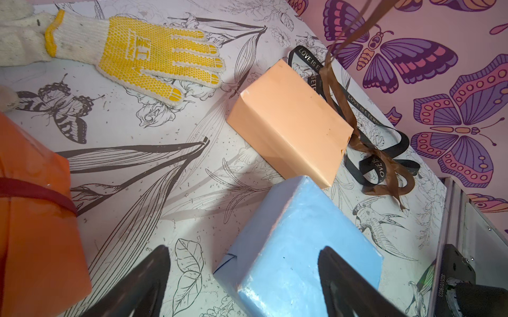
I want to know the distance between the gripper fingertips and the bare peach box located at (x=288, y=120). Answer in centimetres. 19.2 cm
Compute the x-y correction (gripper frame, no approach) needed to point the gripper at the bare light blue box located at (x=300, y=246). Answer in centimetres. 5.2 cm right; 6.1 cm down
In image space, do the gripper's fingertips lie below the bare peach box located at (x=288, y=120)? yes
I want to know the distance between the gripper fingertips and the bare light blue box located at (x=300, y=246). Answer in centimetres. 9.6 cm
